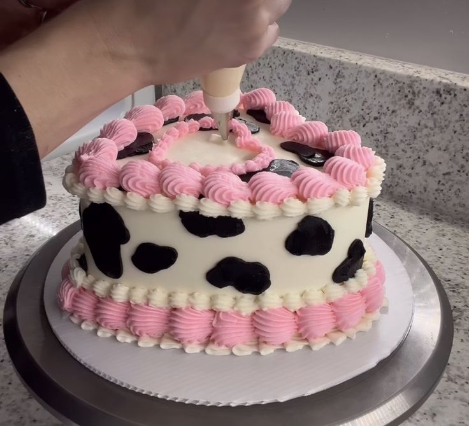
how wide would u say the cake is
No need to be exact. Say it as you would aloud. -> nineteen centimetres
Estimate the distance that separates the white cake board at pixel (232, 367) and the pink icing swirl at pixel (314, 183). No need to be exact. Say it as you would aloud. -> thirteen centimetres
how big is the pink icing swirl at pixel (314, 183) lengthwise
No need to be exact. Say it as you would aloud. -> three centimetres
